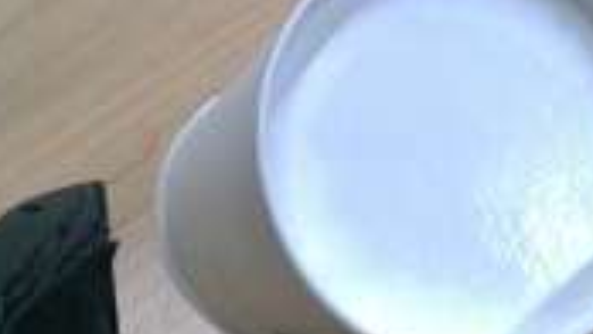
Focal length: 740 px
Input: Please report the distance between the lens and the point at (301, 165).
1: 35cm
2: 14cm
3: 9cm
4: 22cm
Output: 3
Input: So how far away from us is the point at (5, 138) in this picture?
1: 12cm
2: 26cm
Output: 2
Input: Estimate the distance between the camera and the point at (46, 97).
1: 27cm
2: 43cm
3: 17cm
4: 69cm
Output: 1
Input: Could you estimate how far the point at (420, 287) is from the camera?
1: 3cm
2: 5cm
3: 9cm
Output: 3
